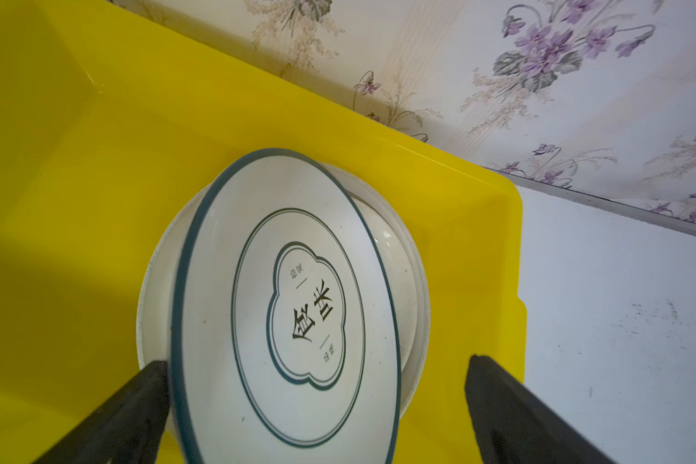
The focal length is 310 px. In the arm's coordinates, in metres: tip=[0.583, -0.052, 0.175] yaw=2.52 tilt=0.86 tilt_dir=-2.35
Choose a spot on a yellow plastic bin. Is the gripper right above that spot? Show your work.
Yellow plastic bin: pixel (69, 117)
Spot straight below the gripper: (294, 359)
Gap right in the image ≈ -0.184 m
Gap up in the image ≈ 0.168 m
Image right, in the arm's axes = (cos(yaw), sin(yaw)) = (cos(2.52), sin(2.52)) = (-0.813, 0.582)
Image up, in the arm's axes = (-sin(yaw), cos(yaw)) = (-0.582, -0.813)
Move = gap right × image right + gap up × image up = -0.184 × (-0.813, 0.582) + 0.168 × (-0.582, -0.813) = (0.052, -0.244) m
Goal = tip + move = (0.583, -0.052) + (0.052, -0.244) = (0.635, -0.296) m
Length of the move = √(0.052² + (-0.244)²) = 0.249 m
Lined up (within 0.02 m)? 0.249 ≥ 0.02, so no
